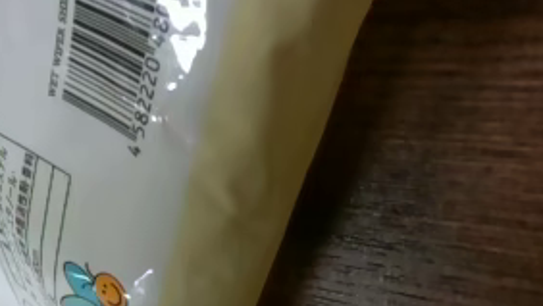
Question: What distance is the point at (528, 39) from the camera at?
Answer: 88 mm

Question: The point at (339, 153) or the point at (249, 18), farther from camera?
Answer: The point at (339, 153)

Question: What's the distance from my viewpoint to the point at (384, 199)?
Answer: 105 mm

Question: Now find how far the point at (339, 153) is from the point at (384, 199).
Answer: 10 mm

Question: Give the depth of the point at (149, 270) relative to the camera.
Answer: 89 mm

